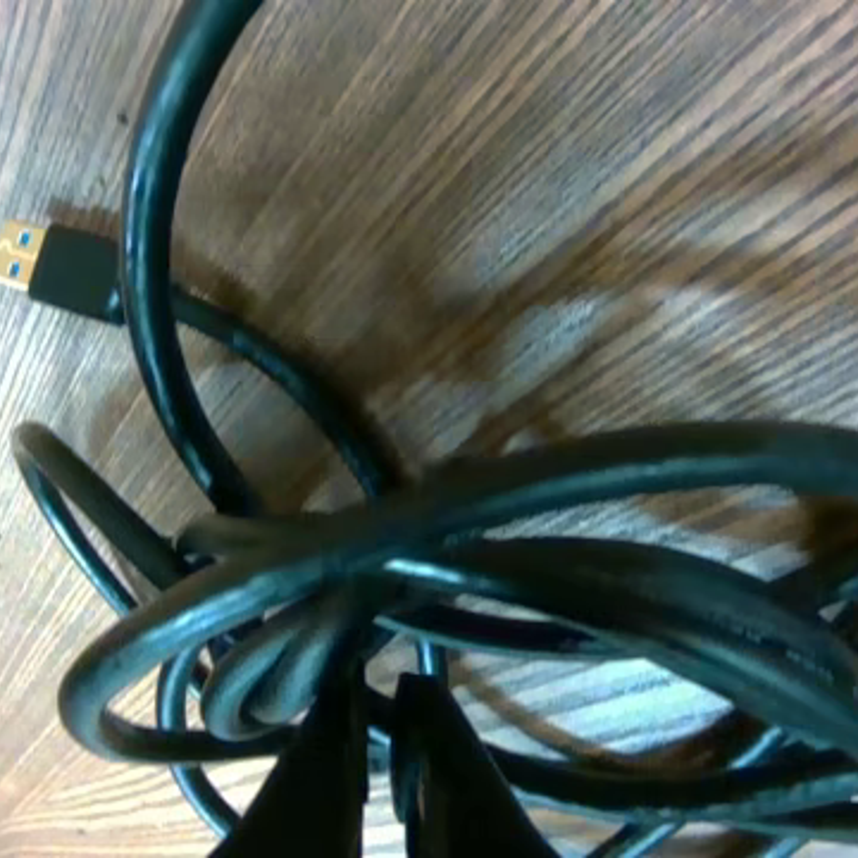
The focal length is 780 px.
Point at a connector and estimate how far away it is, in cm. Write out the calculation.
Pixel: (53, 263)
Edge pixels: (51, 303), (73, 230)
Size in the image = √((73 - 51)² + (303 - 230)²) = 76 px
Actual size ≈ 1.5 cm
Depth = focal length × actual size / size in the image = 780 × 1.5 / 76 = 15.4 cm
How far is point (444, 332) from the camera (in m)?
0.115
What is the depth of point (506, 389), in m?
0.115
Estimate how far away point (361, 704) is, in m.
0.085
